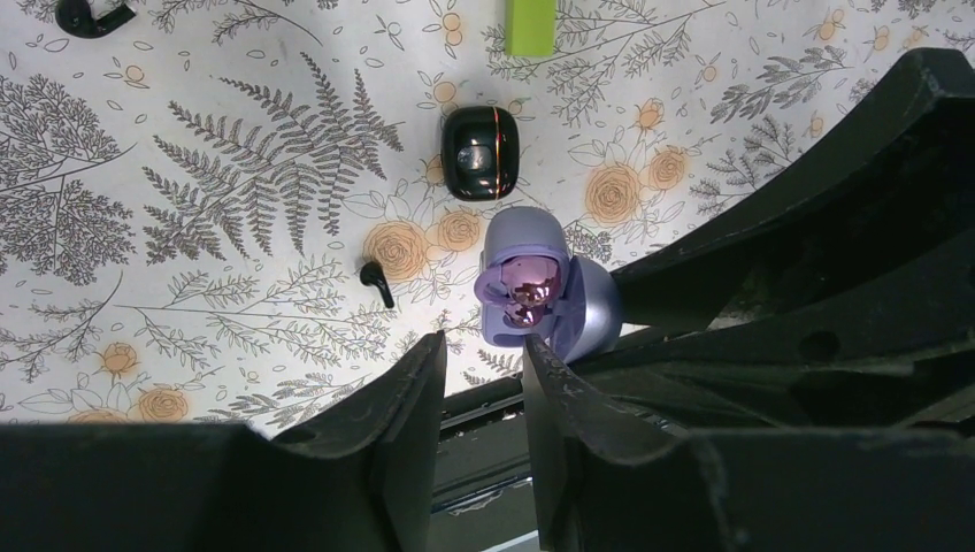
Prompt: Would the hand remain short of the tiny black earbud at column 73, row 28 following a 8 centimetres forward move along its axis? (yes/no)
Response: yes

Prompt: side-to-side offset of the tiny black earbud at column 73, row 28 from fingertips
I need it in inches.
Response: left: 7.4 inches

